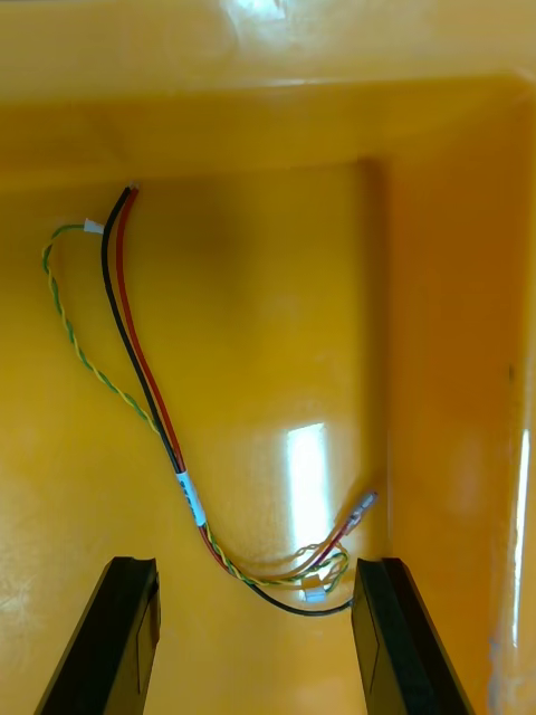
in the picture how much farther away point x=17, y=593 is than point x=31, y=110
90 mm
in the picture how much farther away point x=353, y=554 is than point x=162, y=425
26 mm
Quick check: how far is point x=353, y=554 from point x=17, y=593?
133 mm
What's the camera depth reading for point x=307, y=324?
156 mm
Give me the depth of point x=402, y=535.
174 mm
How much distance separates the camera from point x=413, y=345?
148 mm
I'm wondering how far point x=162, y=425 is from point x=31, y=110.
105 mm
